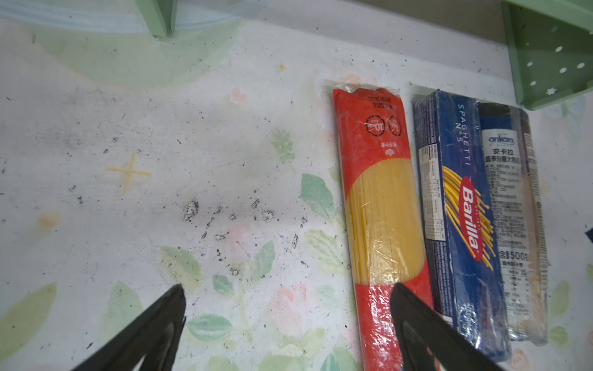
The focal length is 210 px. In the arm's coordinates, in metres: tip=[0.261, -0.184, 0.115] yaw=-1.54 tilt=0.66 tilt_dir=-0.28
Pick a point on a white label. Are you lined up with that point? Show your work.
White label: pixel (429, 151)
Going straight down, the gripper lands at: (266, 256)
Offset right in the image: about 0.183 m
Offset up in the image: about 0.100 m
Image right, in the arm's axes = (cos(yaw), sin(yaw)) = (cos(-1.54), sin(-1.54)) = (0.031, -1.000)
Image up, in the arm's axes = (-sin(yaw), cos(yaw)) = (1.000, 0.031)
Move = offset right * image right + offset up * image up = 0.183 * (0.031, -1.000) + 0.100 * (1.000, 0.031) = (0.106, -0.180) m
Goal = tip + move = (0.261, -0.184) + (0.106, -0.180) = (0.367, -0.364) m
Distance to move = sqrt(0.106^2 + (-0.180)^2) = 0.209 m
Lined up (within 0.02 m)? 0.209 >= 0.02, so no
